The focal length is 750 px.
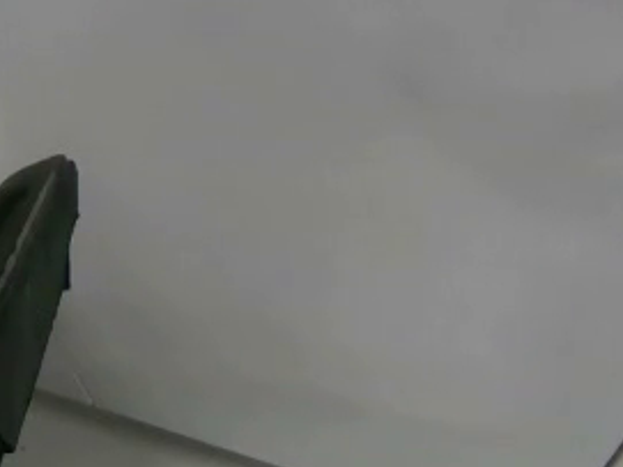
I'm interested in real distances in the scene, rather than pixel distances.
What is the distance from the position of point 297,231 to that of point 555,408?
0.174 m

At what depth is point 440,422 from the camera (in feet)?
1.563

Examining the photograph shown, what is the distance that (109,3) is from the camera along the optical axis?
11.83 inches

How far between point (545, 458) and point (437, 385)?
0.287 feet

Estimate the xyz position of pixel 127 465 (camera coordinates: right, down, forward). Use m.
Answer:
(-0.182, 0.230, 0.756)

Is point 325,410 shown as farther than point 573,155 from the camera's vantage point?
Yes

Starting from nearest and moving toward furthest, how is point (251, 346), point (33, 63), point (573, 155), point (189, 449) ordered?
point (573, 155)
point (33, 63)
point (251, 346)
point (189, 449)

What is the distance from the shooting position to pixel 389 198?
1.087ft

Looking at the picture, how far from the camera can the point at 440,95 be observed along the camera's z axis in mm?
275

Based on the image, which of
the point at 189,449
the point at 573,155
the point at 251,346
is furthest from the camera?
the point at 189,449

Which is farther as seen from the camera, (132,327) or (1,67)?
(132,327)

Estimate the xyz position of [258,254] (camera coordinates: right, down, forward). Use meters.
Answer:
(-0.028, 0.011, 0.405)

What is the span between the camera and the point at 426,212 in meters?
0.330

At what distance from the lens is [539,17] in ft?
0.773

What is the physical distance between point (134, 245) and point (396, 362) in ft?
0.552

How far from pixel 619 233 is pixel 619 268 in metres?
0.021

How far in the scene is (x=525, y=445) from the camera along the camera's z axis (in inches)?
18.06

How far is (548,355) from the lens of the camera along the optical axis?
0.376 meters

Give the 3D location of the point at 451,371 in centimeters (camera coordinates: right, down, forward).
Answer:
(7.9, 7.7, 42.3)

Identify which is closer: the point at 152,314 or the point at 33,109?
the point at 33,109

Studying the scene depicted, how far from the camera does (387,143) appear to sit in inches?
12.02

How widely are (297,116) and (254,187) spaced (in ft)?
0.192

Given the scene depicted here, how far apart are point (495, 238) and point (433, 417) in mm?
188
